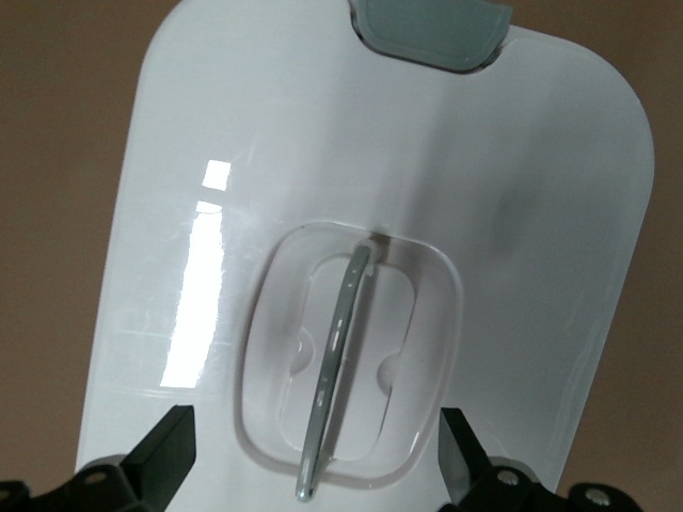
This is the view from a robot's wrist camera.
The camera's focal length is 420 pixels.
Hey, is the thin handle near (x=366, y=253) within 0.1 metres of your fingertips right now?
yes
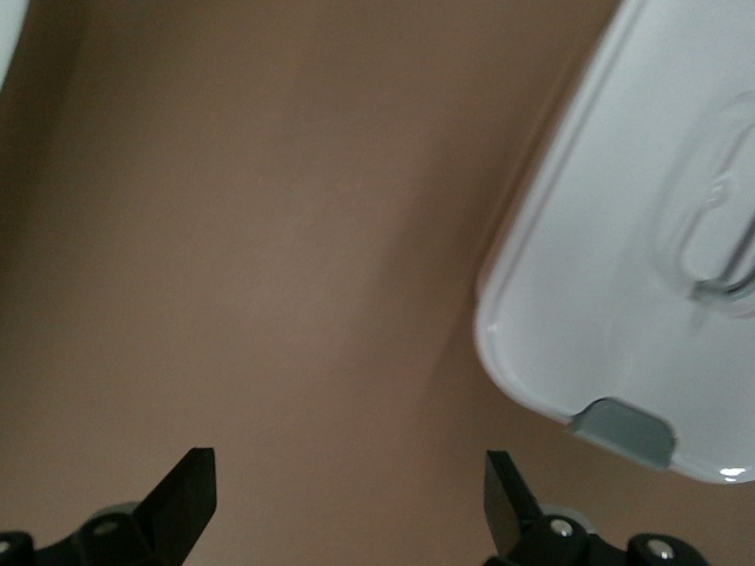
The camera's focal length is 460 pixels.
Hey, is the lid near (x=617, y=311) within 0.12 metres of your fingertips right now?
no
